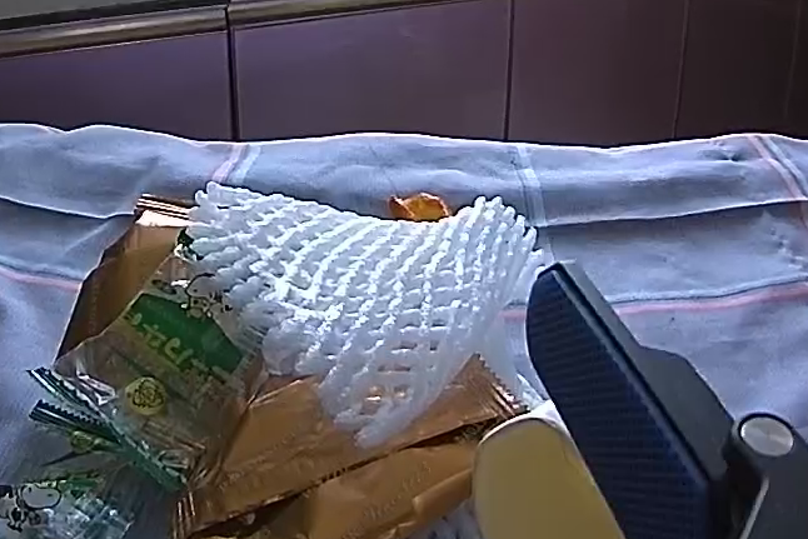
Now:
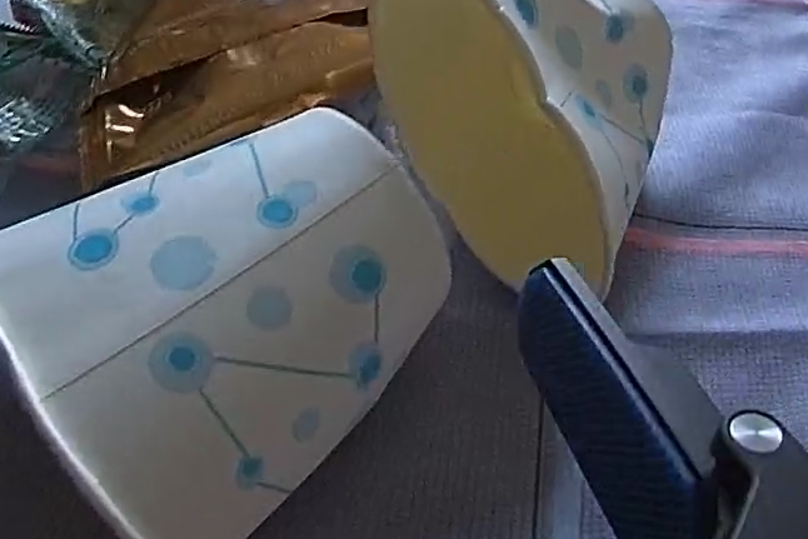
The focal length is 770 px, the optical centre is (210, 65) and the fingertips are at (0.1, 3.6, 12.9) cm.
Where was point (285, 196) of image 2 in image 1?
out of view
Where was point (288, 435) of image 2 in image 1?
out of view
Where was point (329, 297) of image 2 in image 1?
out of view
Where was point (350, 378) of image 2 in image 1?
out of view
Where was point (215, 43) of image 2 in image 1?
[306, 476]
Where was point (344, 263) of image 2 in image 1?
out of view
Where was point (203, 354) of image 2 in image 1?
out of view
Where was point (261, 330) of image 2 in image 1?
out of view
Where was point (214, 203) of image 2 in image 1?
out of view
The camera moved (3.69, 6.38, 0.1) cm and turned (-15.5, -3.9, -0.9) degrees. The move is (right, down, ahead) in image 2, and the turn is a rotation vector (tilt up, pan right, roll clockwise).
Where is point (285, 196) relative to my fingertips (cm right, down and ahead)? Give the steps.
Same point in image 1: out of view, so can't triangulate
Estimated depth ≈ 13.5 cm
Right of the camera = (x − centre x) × depth / focal length = (285 − 210) × 13.5 / 770 = 1.3 cm
Down from the camera = (y − centre y) × depth / focal length = (196 − 65) × 13.5 / 770 = 2.3 cm
From the fingertips = (right, down, depth) − fingertips = (1.3, 2.3, 13.5) − (0.1, 3.6, 12.9) = (1.2, -1.3, 0.6) cm
Would the fingertips close on that exact spot? maybe
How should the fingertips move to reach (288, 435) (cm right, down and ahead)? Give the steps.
Same point in image 1: out of view, so can't triangulate
Estimated depth ≈ 11.5 cm
Right of the camera ≈ 1.3 cm
Down from the camera ≈ 6.0 cm
From the fingertips = (right, down, depth) − fingertips = (1.3, 6.0, 11.5) − (0.1, 3.6, 12.9) = (1.2, 2.4, -1.4) cm
Would the fingertips close on that exact spot? no
